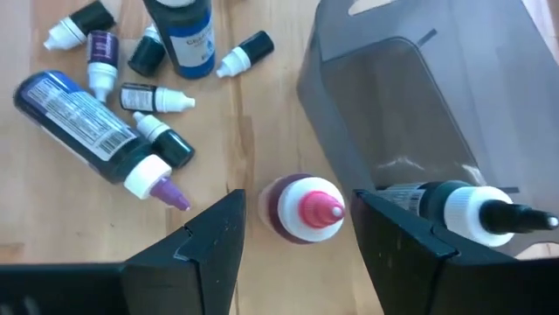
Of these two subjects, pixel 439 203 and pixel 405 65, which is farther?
pixel 405 65

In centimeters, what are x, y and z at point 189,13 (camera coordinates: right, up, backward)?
(-4.6, 7.3, -14.4)

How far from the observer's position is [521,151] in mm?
258

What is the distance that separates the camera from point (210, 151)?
0.209 meters

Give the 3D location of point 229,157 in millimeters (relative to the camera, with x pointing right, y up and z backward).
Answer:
(-36, 0, -210)

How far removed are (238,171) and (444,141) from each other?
0.581ft

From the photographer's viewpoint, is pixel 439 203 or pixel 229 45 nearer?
pixel 439 203

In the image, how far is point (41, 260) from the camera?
17.9 centimetres

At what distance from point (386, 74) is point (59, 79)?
0.784 feet

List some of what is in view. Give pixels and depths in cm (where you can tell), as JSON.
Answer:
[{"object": "pink cap", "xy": [305, 208]}, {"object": "black white-capped bottle", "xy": [462, 210], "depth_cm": 12.6}]

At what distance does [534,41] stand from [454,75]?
0.106 m

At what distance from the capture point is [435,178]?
23.7 centimetres

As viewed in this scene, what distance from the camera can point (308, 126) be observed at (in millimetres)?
226

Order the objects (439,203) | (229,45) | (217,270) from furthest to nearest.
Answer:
(229,45) > (439,203) > (217,270)

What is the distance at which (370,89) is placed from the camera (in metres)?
0.239

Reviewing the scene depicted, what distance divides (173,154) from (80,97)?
64mm

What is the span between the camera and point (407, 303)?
2.91 inches

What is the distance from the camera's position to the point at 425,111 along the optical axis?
0.805 ft
